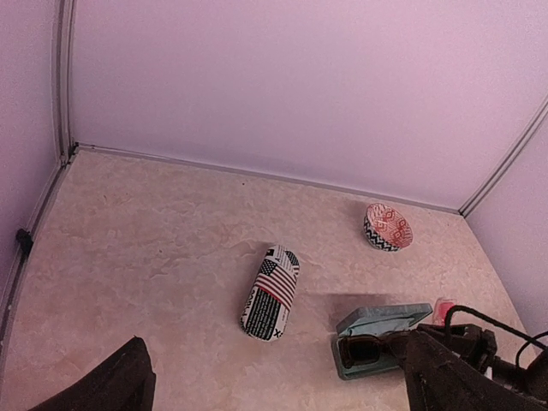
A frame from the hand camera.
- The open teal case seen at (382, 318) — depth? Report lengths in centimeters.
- 39.1 centimeters.
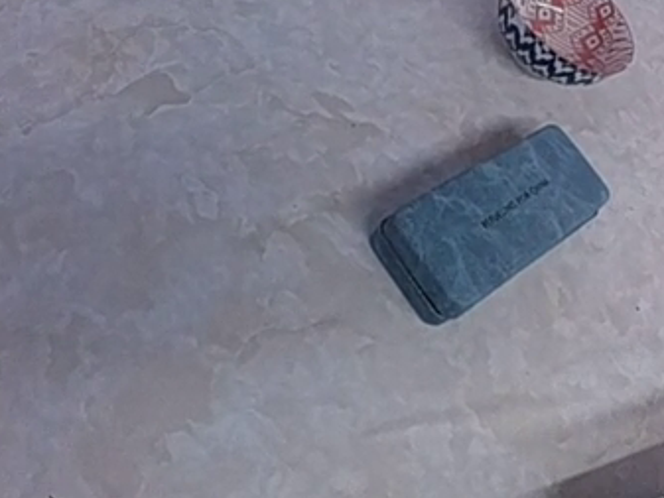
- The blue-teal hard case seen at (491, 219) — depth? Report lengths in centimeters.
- 39.0 centimeters.
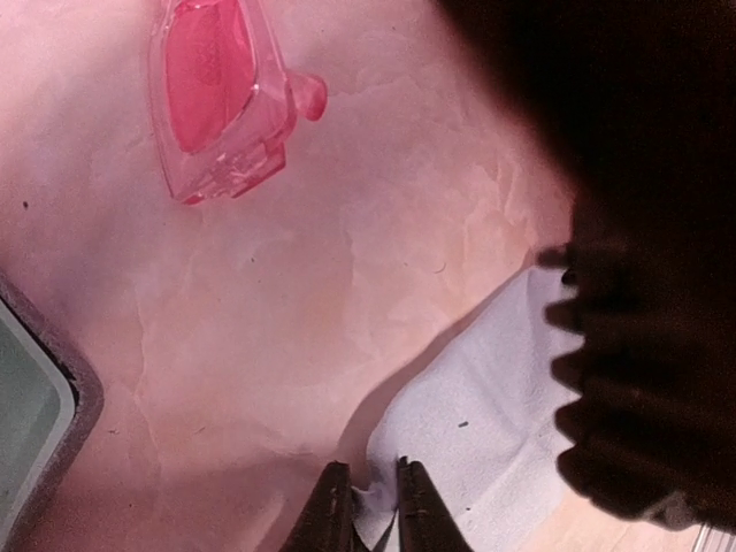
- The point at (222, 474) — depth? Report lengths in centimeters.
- 8.8 centimeters.
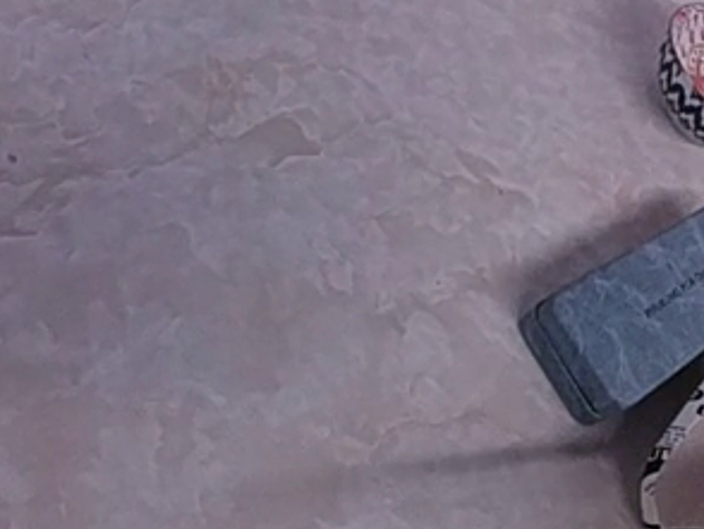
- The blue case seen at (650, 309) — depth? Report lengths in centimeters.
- 41.1 centimeters.
